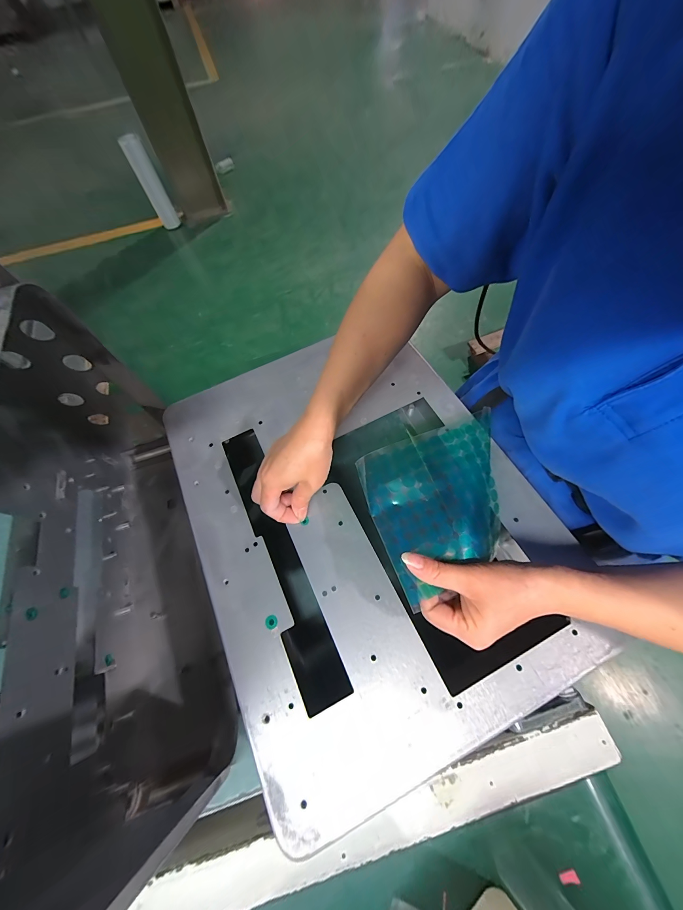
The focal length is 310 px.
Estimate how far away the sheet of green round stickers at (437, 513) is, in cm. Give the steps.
Edges: (396, 442), (442, 594)
Real span ≈ 14.6 cm
Span in pixels = sqrt((442 - 396)^2 + (594 - 442)^2) = 159 px
Depth = focal length * real span / span in pixels = 310 * 14.6 / 159 = 28.5 cm
